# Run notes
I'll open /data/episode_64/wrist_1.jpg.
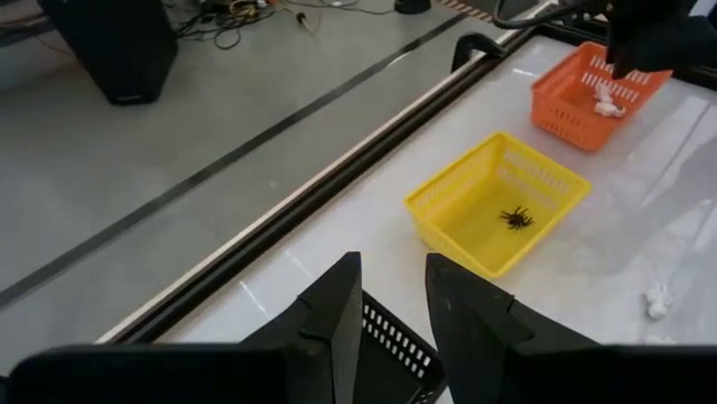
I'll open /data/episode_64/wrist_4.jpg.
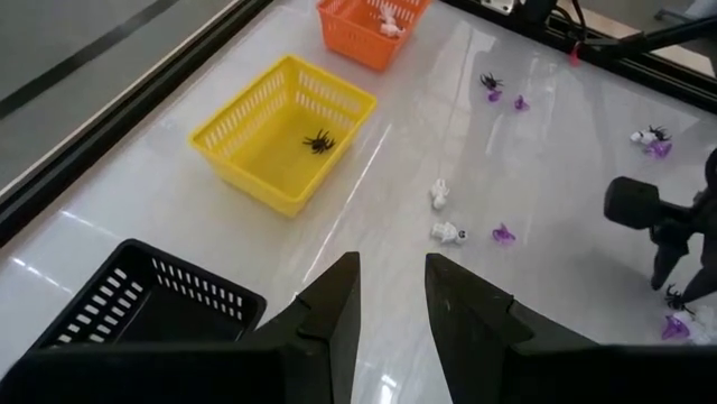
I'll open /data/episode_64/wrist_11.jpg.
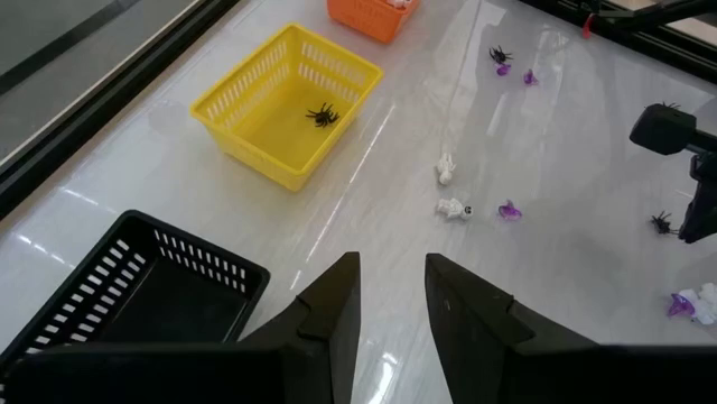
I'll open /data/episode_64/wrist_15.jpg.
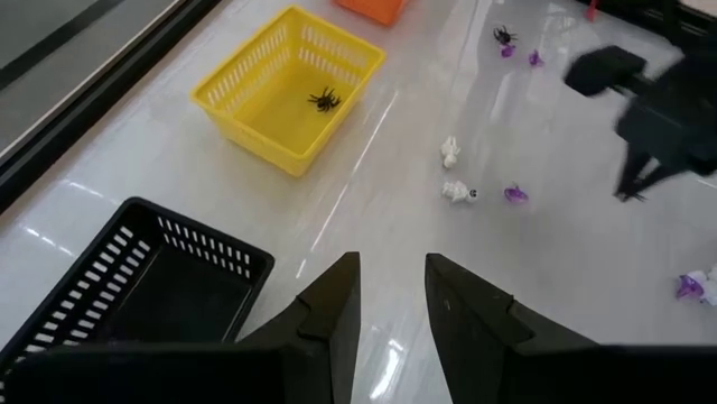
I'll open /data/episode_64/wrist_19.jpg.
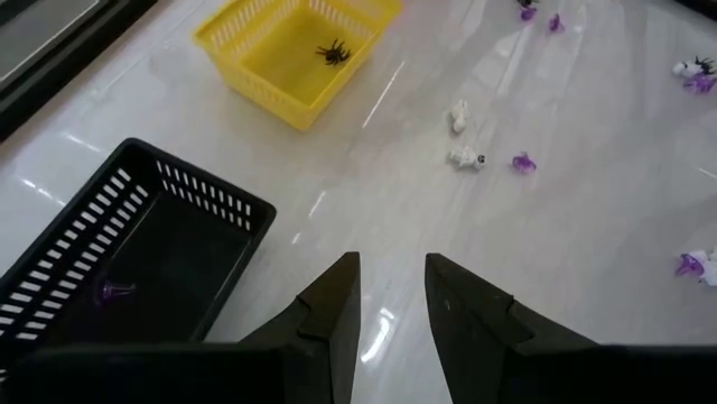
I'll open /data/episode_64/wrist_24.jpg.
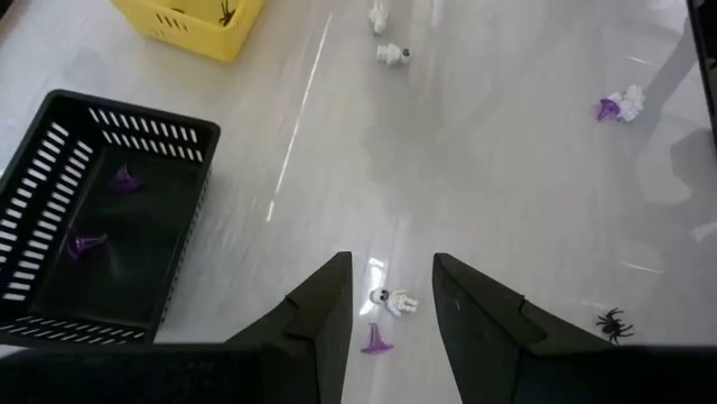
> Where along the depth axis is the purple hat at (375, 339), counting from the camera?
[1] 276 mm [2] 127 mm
[1]
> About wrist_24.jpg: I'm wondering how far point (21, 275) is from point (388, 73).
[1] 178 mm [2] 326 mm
[2]
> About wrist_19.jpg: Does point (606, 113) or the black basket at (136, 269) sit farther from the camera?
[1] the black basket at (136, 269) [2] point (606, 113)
[2]
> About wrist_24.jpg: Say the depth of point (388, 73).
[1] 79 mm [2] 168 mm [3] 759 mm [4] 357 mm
[4]
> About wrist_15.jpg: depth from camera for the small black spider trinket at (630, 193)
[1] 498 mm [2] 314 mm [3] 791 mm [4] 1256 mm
[2]
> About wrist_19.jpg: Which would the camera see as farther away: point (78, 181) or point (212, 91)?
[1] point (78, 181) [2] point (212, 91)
[2]
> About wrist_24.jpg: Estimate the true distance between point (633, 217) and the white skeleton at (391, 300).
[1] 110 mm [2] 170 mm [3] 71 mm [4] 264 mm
[4]
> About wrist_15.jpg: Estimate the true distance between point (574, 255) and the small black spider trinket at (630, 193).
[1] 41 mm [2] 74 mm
[2]
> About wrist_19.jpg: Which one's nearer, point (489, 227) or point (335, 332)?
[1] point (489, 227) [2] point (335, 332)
[2]
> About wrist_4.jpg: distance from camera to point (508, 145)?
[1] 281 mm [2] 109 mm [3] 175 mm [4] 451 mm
[4]
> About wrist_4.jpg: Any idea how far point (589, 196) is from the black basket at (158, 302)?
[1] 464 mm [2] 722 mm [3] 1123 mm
[1]
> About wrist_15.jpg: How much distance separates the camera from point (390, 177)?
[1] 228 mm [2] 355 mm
[2]
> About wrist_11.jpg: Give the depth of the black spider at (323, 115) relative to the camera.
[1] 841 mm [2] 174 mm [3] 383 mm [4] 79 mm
[3]
